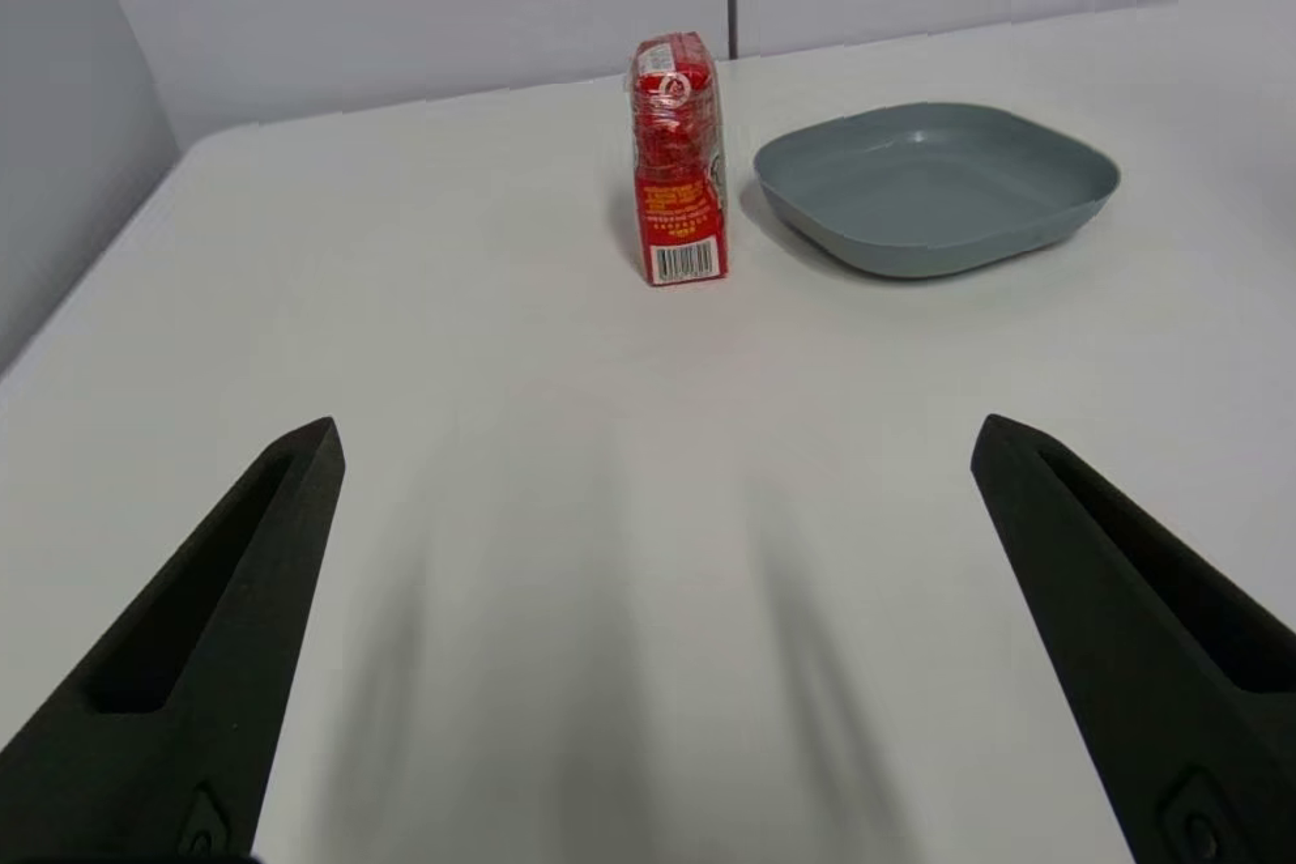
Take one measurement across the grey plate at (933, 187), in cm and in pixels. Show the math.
Real size ≈ 14.0 cm
Edges: (777, 214), (1109, 159)
Size in the image = √((1109 − 777)² + (214 − 159)²) = 337 px
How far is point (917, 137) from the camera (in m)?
0.419
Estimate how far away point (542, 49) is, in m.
0.575
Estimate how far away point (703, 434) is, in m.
0.285
